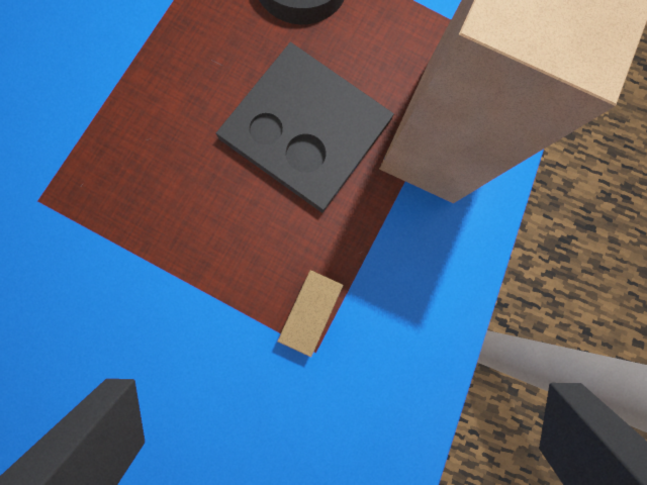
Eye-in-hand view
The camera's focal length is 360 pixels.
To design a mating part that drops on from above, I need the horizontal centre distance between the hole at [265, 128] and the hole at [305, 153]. Around 2 in
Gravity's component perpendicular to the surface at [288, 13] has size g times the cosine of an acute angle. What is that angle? Around 90 deg
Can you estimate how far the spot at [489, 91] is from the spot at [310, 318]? Around 9 in
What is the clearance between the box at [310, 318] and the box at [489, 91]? Around 5 in
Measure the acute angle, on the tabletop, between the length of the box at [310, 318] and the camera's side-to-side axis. Around 66 deg
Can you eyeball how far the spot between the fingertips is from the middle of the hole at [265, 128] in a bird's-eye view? Around 8 in
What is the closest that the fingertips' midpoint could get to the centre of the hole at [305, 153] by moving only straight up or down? Around 7 in
